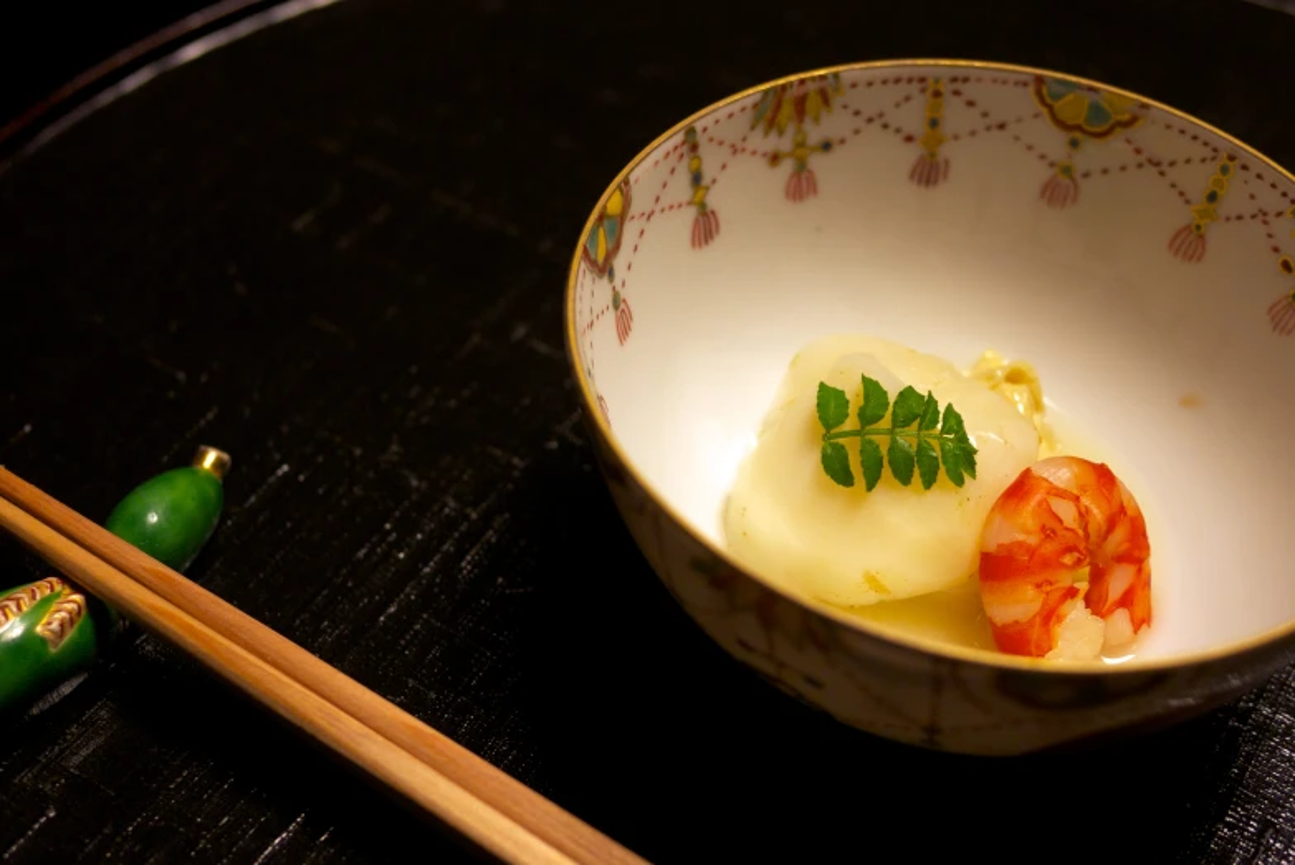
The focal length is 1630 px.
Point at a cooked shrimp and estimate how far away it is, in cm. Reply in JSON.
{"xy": [1065, 563], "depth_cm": 25.4}
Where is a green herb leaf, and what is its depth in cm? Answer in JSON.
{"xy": [900, 434], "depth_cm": 26.3}
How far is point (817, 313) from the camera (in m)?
0.316
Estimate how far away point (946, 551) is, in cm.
26.1
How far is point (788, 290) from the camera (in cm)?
31.5
